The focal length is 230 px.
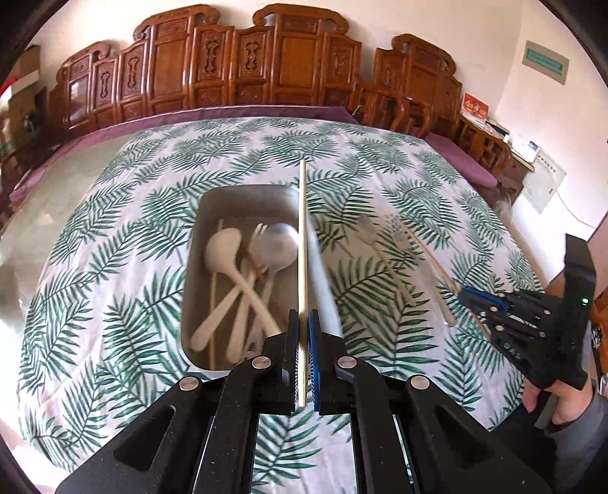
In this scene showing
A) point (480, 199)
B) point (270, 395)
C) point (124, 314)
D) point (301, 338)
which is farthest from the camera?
point (480, 199)

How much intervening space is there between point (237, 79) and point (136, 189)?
1.007 meters

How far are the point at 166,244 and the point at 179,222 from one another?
0.141ft

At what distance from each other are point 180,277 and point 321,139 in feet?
1.473

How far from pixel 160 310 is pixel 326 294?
17.0 centimetres

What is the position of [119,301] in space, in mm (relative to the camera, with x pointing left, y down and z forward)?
(208, 48, 201)

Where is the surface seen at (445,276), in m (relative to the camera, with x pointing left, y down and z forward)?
(-0.202, 0.025, 0.290)

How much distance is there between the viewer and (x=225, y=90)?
0.941 m

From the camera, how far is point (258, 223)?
293 mm

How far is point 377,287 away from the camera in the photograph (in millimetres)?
263

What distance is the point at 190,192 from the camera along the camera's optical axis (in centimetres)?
32.7

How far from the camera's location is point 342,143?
0.511 m

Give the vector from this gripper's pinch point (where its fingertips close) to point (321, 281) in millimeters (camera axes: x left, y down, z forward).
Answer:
(-16, -15, 68)

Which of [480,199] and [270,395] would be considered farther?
[480,199]

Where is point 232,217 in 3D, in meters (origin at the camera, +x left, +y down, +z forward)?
(0.091, -0.053, 0.289)

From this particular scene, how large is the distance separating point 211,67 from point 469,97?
66.95 inches

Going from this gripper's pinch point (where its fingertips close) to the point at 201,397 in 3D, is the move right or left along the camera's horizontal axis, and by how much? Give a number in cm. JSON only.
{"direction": "left", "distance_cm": 3.3}

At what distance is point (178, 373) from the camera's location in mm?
171

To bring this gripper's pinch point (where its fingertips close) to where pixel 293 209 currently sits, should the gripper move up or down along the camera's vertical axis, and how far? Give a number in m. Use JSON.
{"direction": "up", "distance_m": 0.097}

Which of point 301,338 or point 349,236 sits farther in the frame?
point 349,236

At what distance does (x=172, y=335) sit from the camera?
19.2 cm

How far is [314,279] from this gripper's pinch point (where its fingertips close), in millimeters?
85

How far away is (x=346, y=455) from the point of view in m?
0.145

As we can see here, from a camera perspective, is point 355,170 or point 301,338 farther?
point 355,170

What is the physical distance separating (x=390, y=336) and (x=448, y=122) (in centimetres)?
166.8

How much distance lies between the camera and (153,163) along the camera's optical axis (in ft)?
1.236

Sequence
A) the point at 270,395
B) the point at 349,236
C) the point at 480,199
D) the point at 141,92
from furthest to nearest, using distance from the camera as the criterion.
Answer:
the point at 141,92 → the point at 480,199 → the point at 349,236 → the point at 270,395
